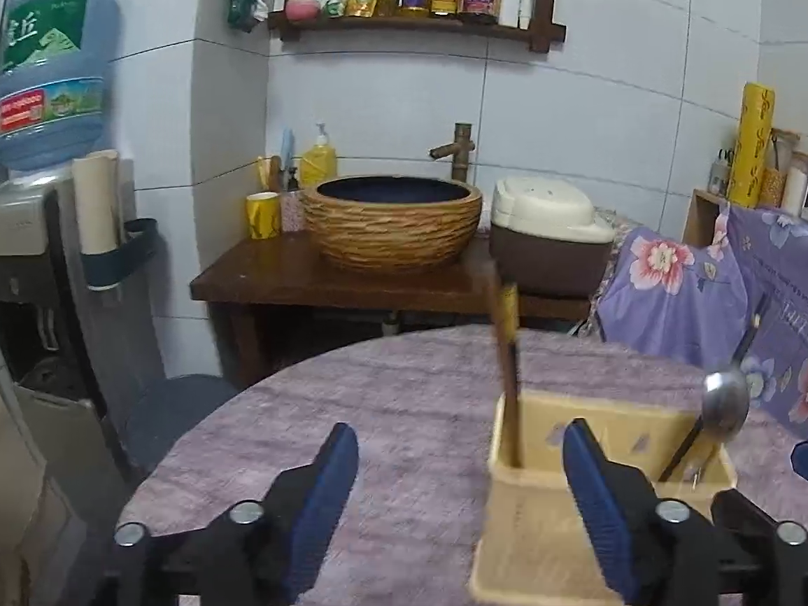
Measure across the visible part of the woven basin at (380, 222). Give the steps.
Physical span ≈ 33.8 cm
Edge pixels: (306, 221), (475, 226)
Span in pixels = √((475 - 306)² + (226 - 221)²) = 169 px
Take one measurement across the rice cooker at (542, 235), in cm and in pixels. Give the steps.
Physical span ≈ 22.2 cm
Edge pixels: (490, 229), (611, 245)
Span in pixels = √((611 - 490)² + (245 - 229)²) = 122 px
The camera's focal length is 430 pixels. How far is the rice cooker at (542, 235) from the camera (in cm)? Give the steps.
Distance = focal length · physical span / span in pixels = 430 · 22.2 / 122 = 78.2 cm
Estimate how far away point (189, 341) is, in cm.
86.2
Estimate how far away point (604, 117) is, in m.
1.076
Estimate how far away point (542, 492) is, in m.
0.206
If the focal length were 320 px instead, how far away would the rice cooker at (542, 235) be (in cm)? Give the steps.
Distance = focal length · physical span / span in pixels = 320 · 22.2 / 122 = 58.2 cm
